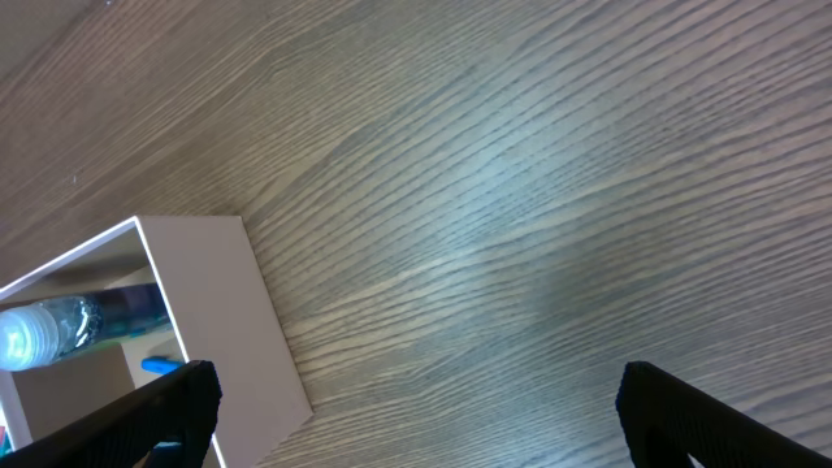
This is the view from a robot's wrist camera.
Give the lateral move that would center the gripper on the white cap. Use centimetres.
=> left: 25.5
